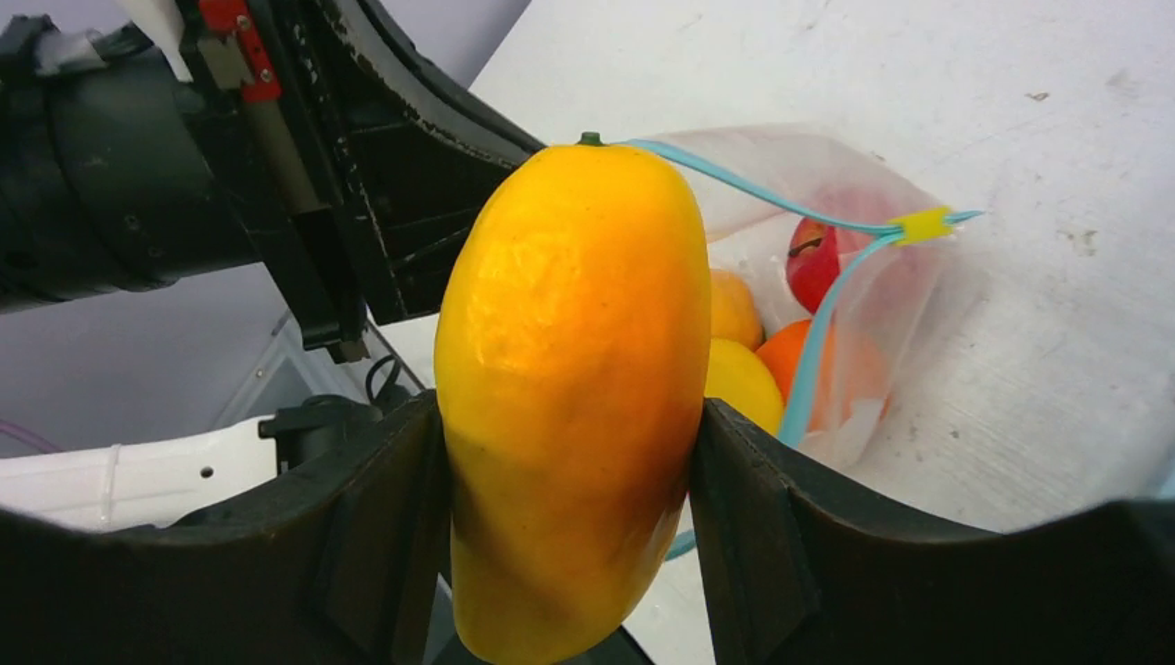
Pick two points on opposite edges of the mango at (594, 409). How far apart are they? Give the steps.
Actual size ≈ 5.3 cm
Edges: (437, 390), (698, 422)
Size in pixels = √((698 - 437)² + (422 - 390)²) = 263 px
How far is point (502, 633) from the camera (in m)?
0.13
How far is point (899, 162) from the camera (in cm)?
38.7
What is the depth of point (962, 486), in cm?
32.4
